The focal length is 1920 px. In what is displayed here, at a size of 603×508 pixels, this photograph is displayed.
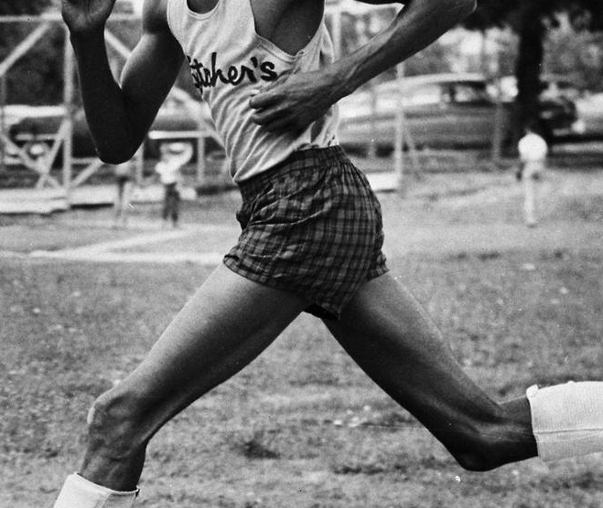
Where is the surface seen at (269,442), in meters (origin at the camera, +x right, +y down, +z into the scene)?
(-0.14, 0.84, 8.54)

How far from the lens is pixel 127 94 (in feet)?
15.4

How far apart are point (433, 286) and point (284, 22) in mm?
9992

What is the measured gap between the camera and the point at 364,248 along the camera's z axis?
14.2 ft

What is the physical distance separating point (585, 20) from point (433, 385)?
82.0 feet

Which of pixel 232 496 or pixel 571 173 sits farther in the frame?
pixel 571 173

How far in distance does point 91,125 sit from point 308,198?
659mm

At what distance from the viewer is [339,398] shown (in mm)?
9765

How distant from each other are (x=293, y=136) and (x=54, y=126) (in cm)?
2051

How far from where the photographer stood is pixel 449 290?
14.0 meters

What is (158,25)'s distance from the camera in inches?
181

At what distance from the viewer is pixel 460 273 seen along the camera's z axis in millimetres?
15347

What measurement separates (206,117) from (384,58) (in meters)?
19.2

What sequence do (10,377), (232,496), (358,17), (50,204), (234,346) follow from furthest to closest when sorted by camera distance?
(358,17)
(50,204)
(10,377)
(232,496)
(234,346)

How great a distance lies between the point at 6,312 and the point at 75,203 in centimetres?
989

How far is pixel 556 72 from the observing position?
50657 millimetres

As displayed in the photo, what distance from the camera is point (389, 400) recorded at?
9.53m

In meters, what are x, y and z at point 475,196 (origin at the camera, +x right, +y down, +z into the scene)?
(2.13, -0.70, 23.51)

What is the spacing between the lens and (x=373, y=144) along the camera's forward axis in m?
24.6

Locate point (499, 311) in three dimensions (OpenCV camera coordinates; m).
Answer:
(1.31, 0.38, 12.73)

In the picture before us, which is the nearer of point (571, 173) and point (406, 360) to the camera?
point (406, 360)

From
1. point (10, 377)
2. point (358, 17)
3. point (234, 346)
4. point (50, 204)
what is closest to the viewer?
point (234, 346)

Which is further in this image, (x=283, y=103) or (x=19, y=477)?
(x=19, y=477)
